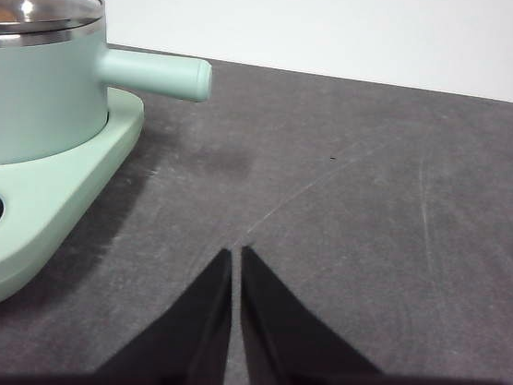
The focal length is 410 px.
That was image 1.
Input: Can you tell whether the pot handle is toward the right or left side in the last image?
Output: Left
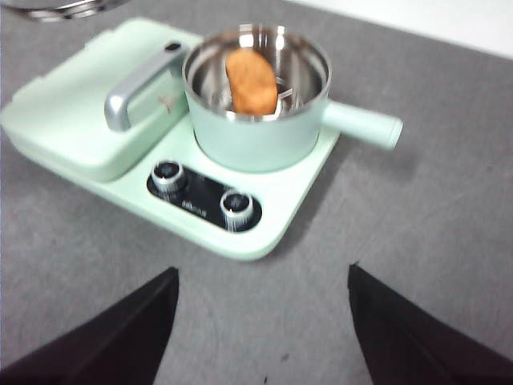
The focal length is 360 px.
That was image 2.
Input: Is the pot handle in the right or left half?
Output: Right
